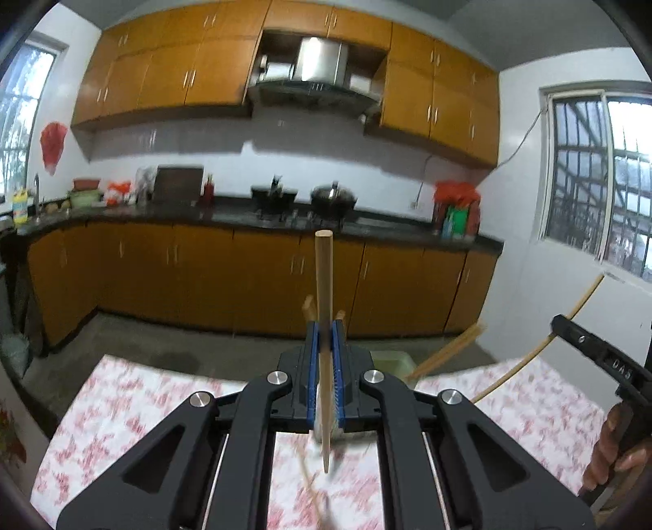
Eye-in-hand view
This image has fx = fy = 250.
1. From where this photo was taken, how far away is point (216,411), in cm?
6.1
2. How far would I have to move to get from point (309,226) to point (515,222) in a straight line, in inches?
62.2
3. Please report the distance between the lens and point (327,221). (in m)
1.593
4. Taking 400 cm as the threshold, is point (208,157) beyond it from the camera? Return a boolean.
False
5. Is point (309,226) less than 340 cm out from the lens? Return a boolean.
True
